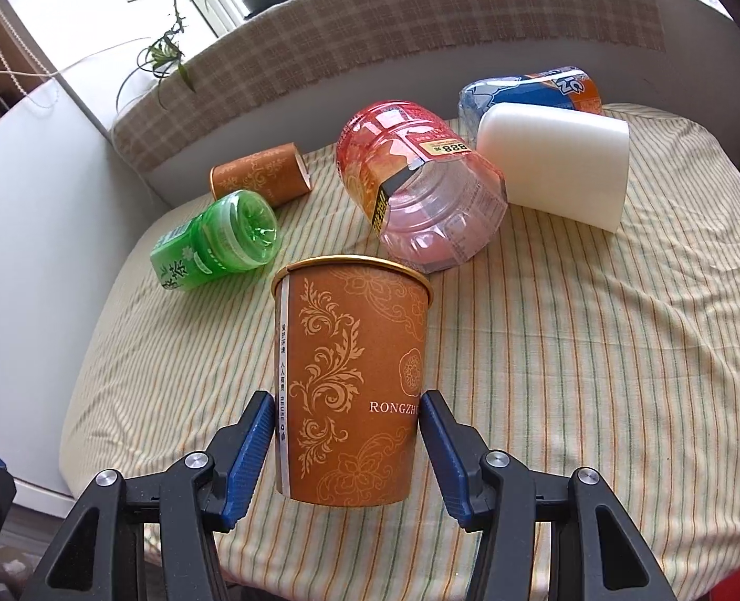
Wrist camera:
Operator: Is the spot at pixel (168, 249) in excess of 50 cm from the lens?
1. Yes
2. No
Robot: 2
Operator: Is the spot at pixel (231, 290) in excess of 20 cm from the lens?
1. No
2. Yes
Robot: 2
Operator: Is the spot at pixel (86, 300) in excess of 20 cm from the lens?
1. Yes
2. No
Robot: 1
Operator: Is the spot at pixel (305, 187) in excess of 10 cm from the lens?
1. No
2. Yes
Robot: 2
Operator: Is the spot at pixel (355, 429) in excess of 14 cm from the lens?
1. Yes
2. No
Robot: 2
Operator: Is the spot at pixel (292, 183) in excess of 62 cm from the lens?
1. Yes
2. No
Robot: 2
